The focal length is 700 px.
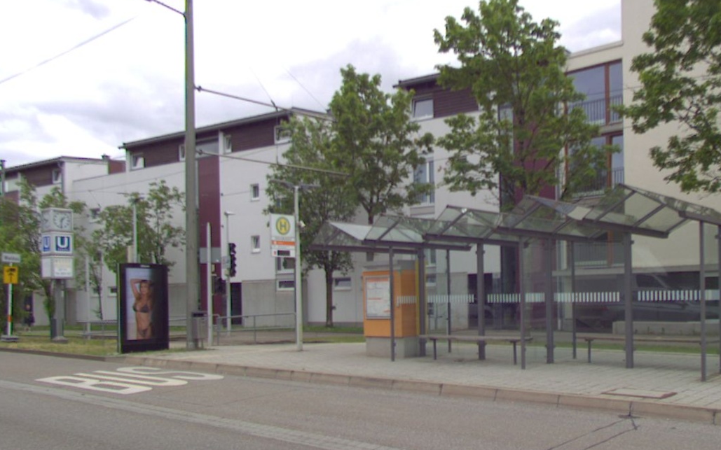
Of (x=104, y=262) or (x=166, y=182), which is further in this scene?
(x=104, y=262)

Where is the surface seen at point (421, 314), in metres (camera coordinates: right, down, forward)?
(1.25, 1.80, 14.24)

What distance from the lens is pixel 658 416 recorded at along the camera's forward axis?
7.88 meters

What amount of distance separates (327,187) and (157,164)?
15.2 metres

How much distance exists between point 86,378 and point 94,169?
126ft

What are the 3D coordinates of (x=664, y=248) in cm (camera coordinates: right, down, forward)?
(1106, 81, 2476)

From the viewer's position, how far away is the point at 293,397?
1084 centimetres

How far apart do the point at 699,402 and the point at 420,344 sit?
6.90 m

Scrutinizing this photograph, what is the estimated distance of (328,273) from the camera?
31901mm

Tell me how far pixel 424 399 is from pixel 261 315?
28.1m

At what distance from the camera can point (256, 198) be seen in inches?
1520

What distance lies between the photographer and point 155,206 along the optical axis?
3961 centimetres

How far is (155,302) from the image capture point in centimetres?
1957

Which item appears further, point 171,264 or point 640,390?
point 171,264

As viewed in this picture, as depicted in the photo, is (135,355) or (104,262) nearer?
(135,355)

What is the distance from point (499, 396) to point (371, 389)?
2441mm

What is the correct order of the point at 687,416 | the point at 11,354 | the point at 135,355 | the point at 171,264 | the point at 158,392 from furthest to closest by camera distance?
the point at 171,264 > the point at 11,354 > the point at 135,355 > the point at 158,392 > the point at 687,416

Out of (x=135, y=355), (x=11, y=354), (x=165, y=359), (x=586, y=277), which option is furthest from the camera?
(x=586, y=277)

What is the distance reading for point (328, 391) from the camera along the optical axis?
11254 millimetres

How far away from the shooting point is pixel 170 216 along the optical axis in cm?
4208

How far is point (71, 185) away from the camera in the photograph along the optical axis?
1925 inches

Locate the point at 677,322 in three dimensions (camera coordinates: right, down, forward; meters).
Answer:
(10.89, 3.23, 23.08)

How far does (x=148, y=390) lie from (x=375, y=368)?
4042 mm
